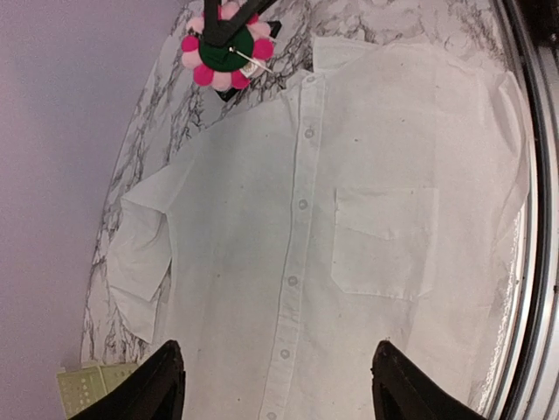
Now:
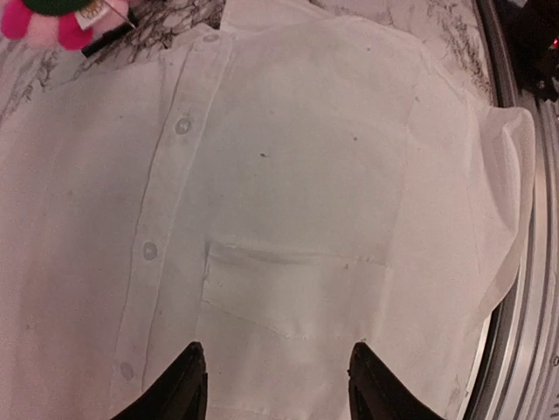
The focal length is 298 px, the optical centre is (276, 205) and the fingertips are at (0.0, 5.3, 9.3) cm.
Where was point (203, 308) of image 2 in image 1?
[337, 229]
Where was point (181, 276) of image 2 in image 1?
[322, 213]
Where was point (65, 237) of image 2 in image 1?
[243, 212]
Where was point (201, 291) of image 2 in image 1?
[334, 219]
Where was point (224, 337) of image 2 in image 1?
[350, 245]
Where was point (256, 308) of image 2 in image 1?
[366, 224]
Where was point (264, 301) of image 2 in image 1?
[370, 219]
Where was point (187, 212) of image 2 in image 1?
[321, 178]
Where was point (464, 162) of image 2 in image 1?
[477, 118]
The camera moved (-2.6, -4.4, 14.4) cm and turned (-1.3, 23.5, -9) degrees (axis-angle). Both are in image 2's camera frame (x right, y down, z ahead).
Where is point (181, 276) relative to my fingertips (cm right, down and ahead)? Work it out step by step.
Same point in image 1: (322, 213)
Lens distortion: small
With the camera's turn undone = (322, 213) rotated by (1.3, -23.5, 9) degrees = (197, 204)
Parallax in y = 204 - 276 = -72 px
Pixels from centre = 204 - 205 = -1 px
Depth = (focal length * move down - pixels from centre * move ahead) / parallax = (298 * (-4.4) - (-1) * 14.4) / (-72) = (-1311.2 - (-14.4)) / (-72) = -1296.8 / (-72) = 18.0 cm
Right of the camera ≈ -6.1 cm
Down from the camera ≈ 4.6 cm
Offset = (right, down, depth) - fingertips = (-6.1, 4.6, 18.0) - (0.0, 5.3, 9.3) = (-6.1, -0.7, 8.7) cm
Between the fingers? no
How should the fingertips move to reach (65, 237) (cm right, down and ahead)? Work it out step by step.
Same point in image 1: (243, 212)
Lens distortion: too large to triangulate
Depth ≈ 19.4 cm
Right of the camera ≈ -16.8 cm
Down from the camera ≈ 2.5 cm
Offset = (right, down, depth) - fingertips = (-16.8, 2.5, 19.4) - (0.0, 5.3, 9.3) = (-16.8, -2.8, 10.1) cm
Between the fingers? no
